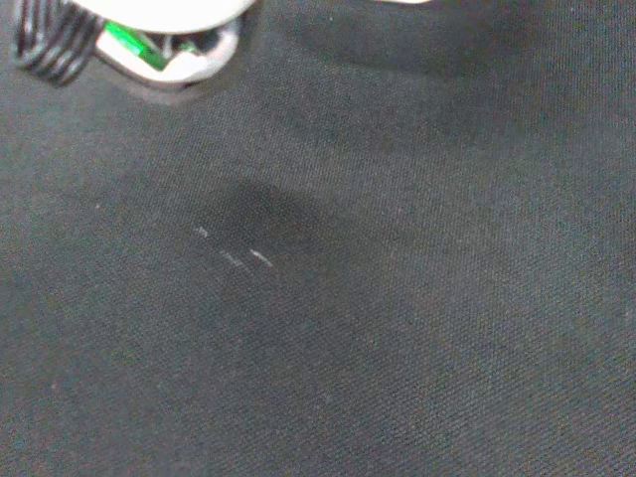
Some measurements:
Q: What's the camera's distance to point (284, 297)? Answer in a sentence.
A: The distance between the lens and point (284, 297) is 127 millimetres.
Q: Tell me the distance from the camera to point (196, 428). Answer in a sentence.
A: From where the picture was taken, point (196, 428) is about 117 millimetres away.
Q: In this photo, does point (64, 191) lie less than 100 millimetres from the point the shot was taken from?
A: Nope.
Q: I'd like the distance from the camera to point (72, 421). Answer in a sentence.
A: In this image, the depth of point (72, 421) is roughly 118 millimetres.
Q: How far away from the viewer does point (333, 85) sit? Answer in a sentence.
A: As far as I can tell, point (333, 85) is 151 millimetres from the camera.
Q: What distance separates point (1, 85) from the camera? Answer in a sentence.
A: The camera's distance to point (1, 85) comes out to 154 millimetres.
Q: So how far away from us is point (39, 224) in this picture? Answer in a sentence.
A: Point (39, 224) lies at roughly 137 millimetres from the camera.
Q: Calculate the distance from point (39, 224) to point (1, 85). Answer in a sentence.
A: Taking depth into account, point (39, 224) and point (1, 85) are 43 millimetres apart.
